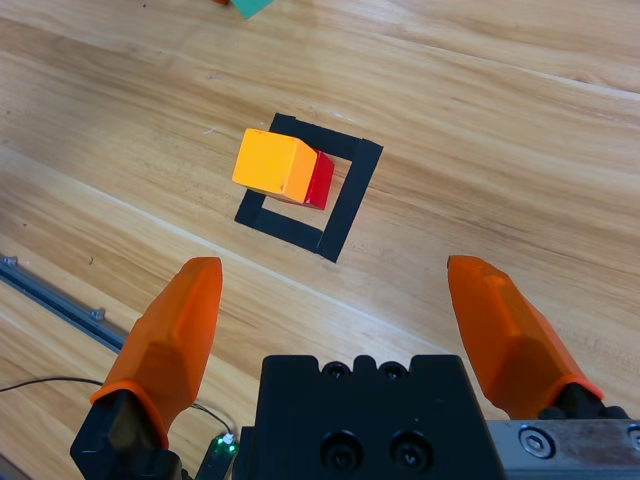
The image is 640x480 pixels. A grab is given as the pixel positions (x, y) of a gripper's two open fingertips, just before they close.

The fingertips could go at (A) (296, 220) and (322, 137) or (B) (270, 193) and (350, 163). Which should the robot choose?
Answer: A

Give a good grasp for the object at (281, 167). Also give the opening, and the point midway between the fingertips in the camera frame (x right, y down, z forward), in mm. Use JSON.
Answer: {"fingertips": [[271, 217], [296, 128]], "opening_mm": 67, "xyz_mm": [-26, -55, 286]}

